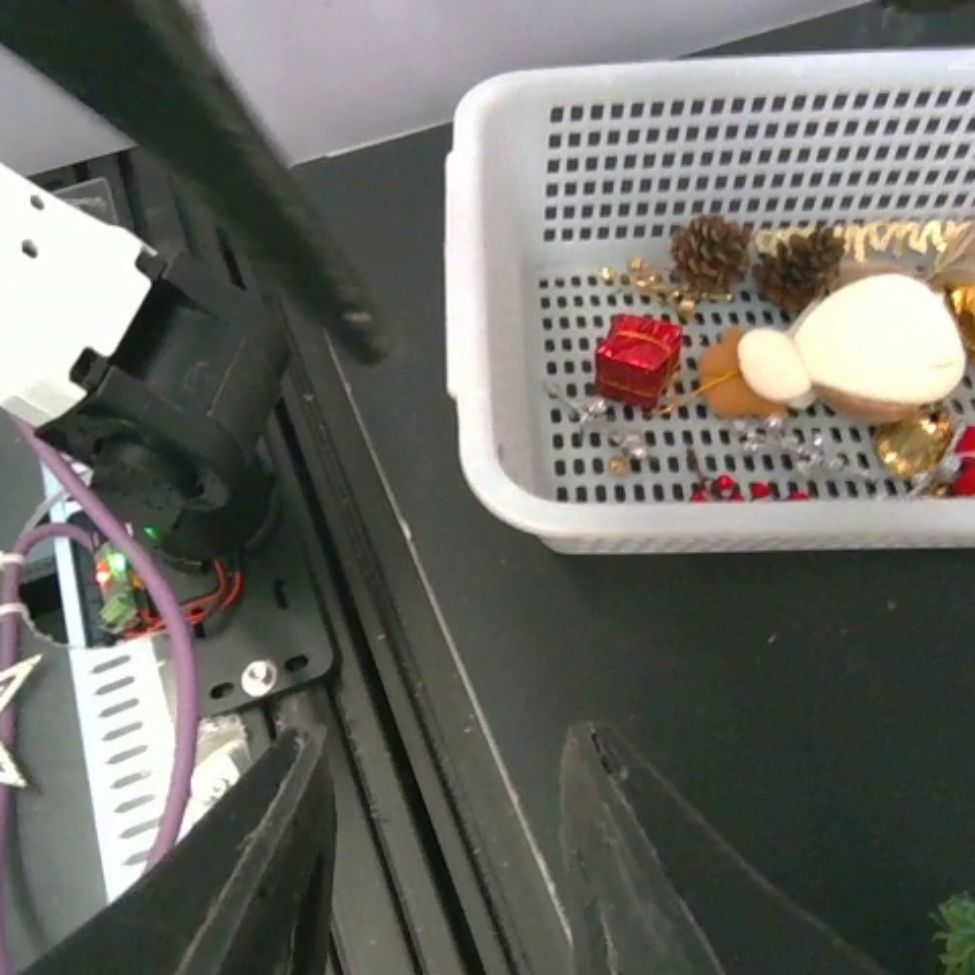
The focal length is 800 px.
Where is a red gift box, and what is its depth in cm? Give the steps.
Position in the image: (640, 354)
Edge pixels: (626, 403), (648, 316)
Size in the image = sqrt((648 - 626)**2 + (403 - 316)**2) = 90 px
Physical size ~ 4.6 cm
Distance from the camera = focal length * physical size / size in the image = 800 * 4.6 / 90 = 40.9 cm
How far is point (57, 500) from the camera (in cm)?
41.9
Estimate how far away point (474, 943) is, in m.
0.314
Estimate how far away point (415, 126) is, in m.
0.618
